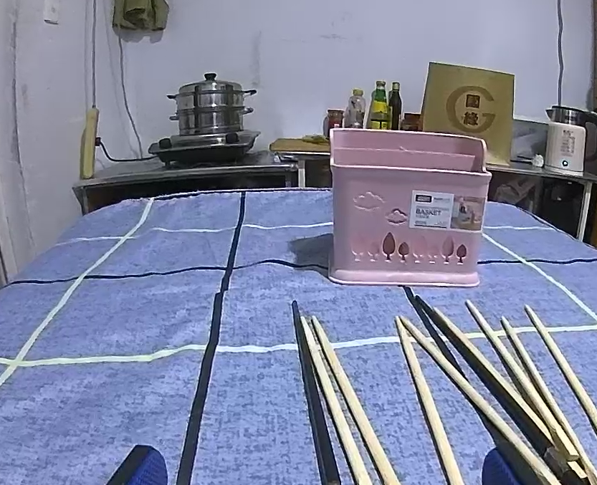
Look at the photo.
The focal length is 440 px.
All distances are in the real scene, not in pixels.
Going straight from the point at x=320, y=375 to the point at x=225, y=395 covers 60 mm.
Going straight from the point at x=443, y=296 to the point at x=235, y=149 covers 1082 mm.
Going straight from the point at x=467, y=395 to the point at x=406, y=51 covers 1698 mm.
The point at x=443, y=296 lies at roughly 371 mm from the camera.
